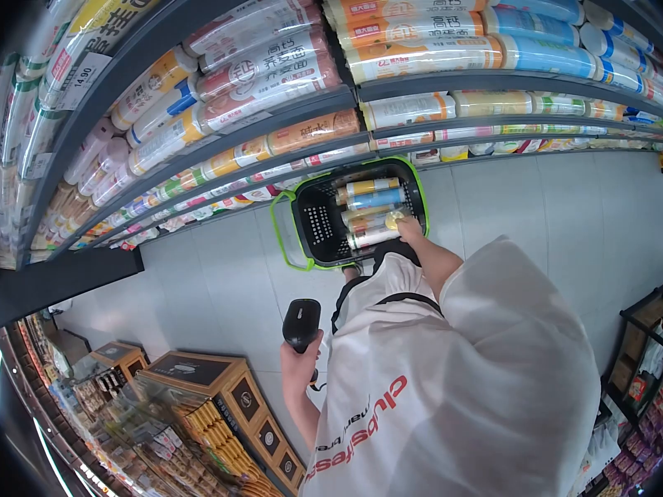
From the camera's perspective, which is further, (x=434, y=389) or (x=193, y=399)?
(x=193, y=399)

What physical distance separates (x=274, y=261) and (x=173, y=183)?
36.45 inches

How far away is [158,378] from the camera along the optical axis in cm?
144.8

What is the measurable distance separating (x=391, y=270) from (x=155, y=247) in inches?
89.42

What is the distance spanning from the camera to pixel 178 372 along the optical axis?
5.365 ft

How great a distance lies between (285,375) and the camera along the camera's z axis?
0.389 m

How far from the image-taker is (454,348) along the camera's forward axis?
21.1 centimetres

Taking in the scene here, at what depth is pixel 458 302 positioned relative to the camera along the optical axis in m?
0.274

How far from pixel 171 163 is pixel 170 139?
8.4 cm

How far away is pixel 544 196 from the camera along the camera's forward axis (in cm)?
115.6

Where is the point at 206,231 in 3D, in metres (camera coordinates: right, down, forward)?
(-0.922, -0.119, 1.703)

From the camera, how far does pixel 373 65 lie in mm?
285

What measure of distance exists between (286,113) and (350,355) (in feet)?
1.374

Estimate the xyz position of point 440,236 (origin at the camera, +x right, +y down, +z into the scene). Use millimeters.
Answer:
(621, -64, 1356)

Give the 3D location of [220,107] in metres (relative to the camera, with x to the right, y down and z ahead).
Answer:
(-0.184, -0.228, 0.337)

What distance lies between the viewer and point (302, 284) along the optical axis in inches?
60.44

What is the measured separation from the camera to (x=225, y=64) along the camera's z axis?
0.346 metres

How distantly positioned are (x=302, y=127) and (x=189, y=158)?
0.301 metres

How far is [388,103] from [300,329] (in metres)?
0.567
